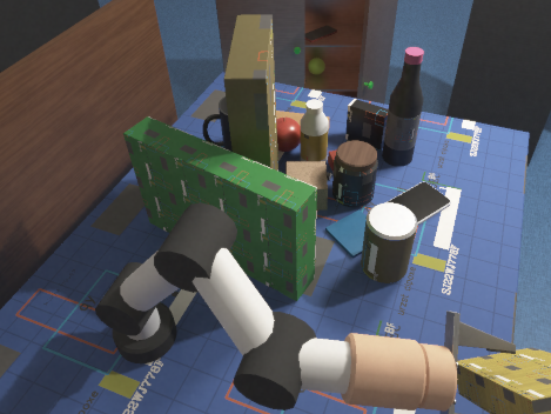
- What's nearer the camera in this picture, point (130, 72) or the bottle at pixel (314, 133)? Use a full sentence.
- Between point (130, 72) and the bottle at pixel (314, 133), the one more in the foreground is the bottle at pixel (314, 133).
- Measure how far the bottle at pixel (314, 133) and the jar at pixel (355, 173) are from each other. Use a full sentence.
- The straight-line distance between the bottle at pixel (314, 133) and the jar at pixel (355, 173) is 12.9 cm.
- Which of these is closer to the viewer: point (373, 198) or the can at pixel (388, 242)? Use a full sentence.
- Weighing point (373, 198) against the can at pixel (388, 242) for camera distance, the nearer is the can at pixel (388, 242).
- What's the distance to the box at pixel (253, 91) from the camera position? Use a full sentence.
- From the lens, the box at pixel (253, 91) is about 65.9 cm away.
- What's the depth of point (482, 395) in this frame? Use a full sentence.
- From where the picture was taken, point (482, 395) is about 53.2 cm away.
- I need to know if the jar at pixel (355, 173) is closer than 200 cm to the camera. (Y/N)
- Y.
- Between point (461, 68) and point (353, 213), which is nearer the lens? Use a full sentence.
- Between point (353, 213) and point (461, 68), the lens is nearest to point (353, 213).
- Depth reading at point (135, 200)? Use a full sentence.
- Relative to the camera, point (135, 200) sits at a depth of 93.8 cm.
